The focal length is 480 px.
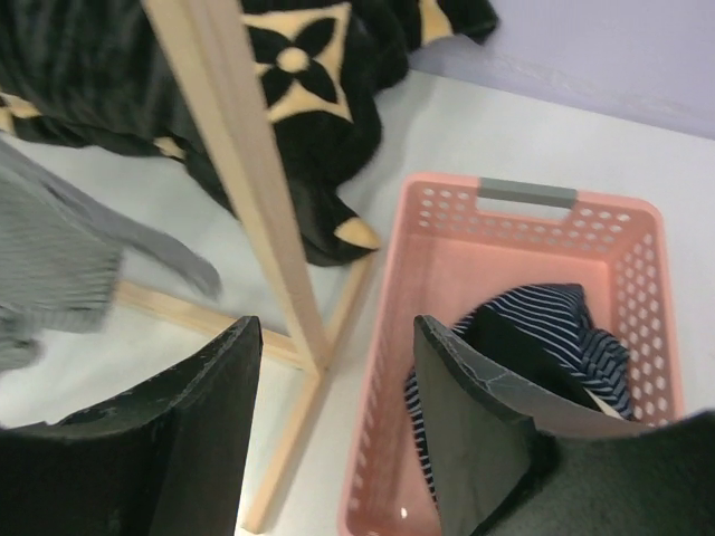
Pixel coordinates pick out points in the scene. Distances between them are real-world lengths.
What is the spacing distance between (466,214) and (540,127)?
0.186 metres

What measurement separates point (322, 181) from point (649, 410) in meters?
0.307

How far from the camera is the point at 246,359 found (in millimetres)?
124

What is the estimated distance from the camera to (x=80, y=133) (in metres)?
0.533

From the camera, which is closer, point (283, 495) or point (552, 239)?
point (283, 495)

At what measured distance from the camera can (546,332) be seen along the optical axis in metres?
0.348

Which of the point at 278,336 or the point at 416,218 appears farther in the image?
the point at 416,218

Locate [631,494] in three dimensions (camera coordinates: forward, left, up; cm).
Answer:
(4.6, -2.6, -2.1)

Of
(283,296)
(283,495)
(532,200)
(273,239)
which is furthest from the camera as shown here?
(532,200)

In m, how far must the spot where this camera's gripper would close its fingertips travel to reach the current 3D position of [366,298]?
0.302

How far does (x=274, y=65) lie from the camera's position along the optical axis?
0.376m

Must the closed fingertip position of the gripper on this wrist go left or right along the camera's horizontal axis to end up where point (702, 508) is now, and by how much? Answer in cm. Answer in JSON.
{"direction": "right", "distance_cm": 3.3}

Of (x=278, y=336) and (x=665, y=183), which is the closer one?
(x=278, y=336)

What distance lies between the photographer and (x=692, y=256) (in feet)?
1.523

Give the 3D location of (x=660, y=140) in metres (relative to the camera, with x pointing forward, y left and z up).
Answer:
(0.532, -0.328, 0.139)

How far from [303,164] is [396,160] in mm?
159

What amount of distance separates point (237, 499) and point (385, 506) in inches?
11.31

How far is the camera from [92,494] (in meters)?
0.053

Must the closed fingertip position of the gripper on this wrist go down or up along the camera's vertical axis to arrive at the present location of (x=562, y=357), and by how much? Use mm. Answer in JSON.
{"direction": "down", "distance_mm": 46}

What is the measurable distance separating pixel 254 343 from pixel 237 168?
0.217 ft

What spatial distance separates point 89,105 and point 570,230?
0.471 metres

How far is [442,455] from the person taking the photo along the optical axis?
110 millimetres

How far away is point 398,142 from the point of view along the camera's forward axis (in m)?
0.544

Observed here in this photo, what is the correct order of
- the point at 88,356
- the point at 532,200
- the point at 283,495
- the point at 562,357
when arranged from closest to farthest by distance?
the point at 562,357 < the point at 283,495 < the point at 532,200 < the point at 88,356

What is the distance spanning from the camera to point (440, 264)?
0.466 m

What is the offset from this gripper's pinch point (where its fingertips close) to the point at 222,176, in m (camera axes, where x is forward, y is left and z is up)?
(0.026, 0.042, 0.051)

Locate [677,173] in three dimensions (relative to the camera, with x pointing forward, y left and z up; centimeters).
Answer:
(51.0, -33.2, 9.8)
